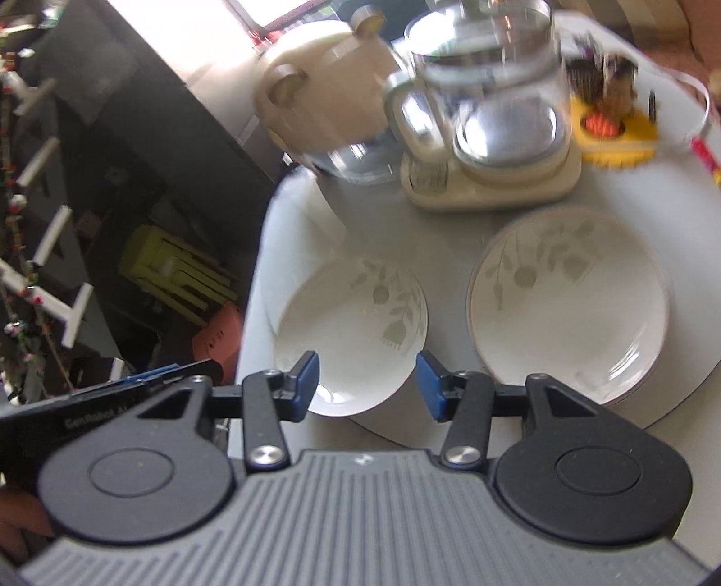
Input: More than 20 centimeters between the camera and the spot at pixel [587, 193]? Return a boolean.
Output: True
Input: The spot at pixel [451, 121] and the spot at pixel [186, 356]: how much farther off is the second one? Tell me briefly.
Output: Roughly 115.3 centimeters farther from the camera.
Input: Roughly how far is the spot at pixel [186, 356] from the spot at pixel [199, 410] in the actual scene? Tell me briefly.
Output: Roughly 169.4 centimeters in a straight line.
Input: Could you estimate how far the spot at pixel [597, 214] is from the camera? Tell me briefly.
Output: 26.0 centimeters.
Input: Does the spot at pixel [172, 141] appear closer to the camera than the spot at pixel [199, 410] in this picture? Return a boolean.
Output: False
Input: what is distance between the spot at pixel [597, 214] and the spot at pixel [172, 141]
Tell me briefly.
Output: Somewhere around 144.2 centimeters.
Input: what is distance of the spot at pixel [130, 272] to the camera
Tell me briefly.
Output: About 119.9 centimeters.
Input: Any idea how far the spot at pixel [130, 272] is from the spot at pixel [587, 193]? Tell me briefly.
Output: They're about 155.3 centimeters apart.
